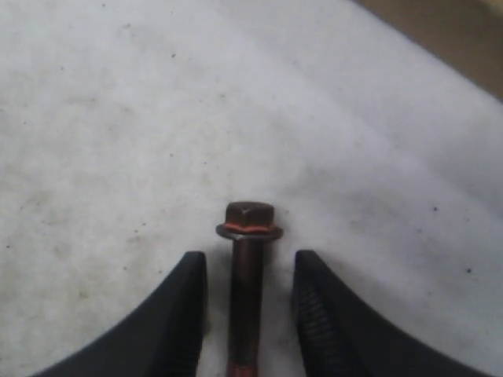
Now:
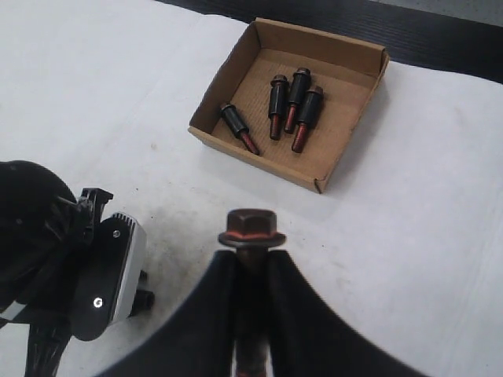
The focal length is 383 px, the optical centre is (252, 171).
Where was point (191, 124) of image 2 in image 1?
out of view
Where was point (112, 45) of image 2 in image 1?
out of view
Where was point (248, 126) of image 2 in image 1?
out of view
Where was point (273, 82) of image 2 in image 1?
out of view
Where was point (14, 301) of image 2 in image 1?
moved
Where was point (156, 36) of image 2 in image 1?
out of view
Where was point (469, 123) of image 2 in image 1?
out of view
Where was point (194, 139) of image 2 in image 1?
out of view
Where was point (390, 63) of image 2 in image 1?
out of view
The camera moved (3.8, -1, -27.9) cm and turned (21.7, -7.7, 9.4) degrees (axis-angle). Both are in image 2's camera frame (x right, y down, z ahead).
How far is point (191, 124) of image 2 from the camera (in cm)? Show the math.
Match in image 1: out of view, so can't triangulate
Estimated depth ≈ 41.2 cm
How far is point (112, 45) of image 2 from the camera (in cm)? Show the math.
Match in image 1: out of view, so can't triangulate
Estimated depth ≈ 55.1 cm
